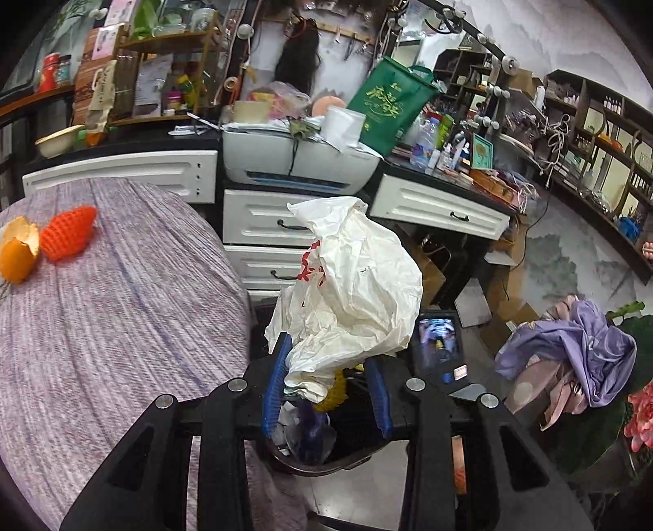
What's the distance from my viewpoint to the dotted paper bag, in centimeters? I don't see a dotted paper bag.
nearer the camera? the surface at (176, 319) or the surface at (184, 166) The surface at (176, 319)
distance from camera to the surface at (521, 222), in centimeters? Roughly 122.3 cm
how far between the surface at (231, 145) and the crumpled white plastic bag located at (355, 286)
In centimeters, please. Roughly 57.3 cm
Where in the image can you see a printer? (298, 159)
